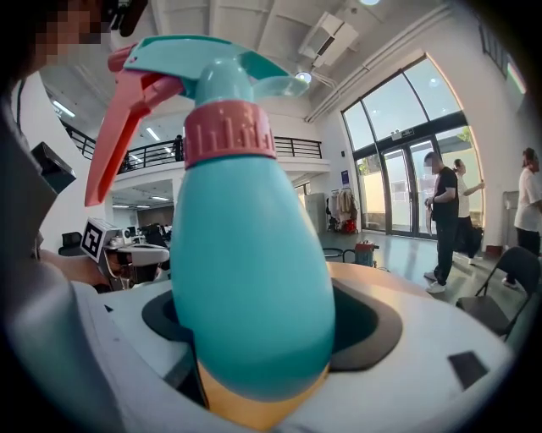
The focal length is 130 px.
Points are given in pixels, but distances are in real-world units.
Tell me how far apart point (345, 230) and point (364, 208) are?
94.3cm

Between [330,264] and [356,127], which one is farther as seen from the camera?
[356,127]

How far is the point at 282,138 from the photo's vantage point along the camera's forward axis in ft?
13.184

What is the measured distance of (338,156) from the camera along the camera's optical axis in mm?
3865

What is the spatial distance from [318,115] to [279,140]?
1949 millimetres

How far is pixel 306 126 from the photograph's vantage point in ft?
14.508

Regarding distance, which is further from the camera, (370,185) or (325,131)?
(325,131)

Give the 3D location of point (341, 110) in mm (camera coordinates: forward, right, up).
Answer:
(3405, 2604, 3729)

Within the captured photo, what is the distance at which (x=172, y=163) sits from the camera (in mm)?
2894

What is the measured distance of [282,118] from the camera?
4151 mm

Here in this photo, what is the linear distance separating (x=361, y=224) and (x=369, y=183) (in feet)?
4.423

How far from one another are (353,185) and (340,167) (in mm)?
832

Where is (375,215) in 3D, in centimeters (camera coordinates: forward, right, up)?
(321.9, 325.5, 0.8)

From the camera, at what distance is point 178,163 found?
2.945 metres

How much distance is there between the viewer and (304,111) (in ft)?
13.867

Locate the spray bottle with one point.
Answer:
(246,279)

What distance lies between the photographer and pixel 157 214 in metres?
6.940

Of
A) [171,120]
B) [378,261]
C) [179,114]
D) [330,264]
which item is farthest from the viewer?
[171,120]
